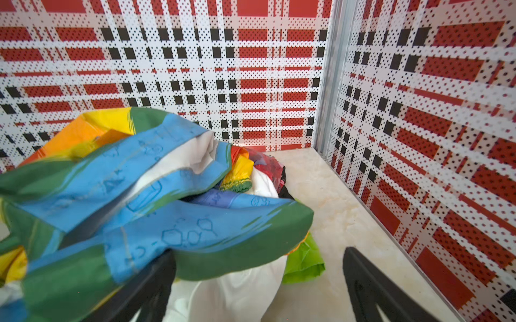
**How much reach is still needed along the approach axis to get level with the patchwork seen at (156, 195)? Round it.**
Approximately 0.05 meters.

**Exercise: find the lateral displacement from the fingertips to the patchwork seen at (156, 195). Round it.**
From here, 0.08 meters to the left.

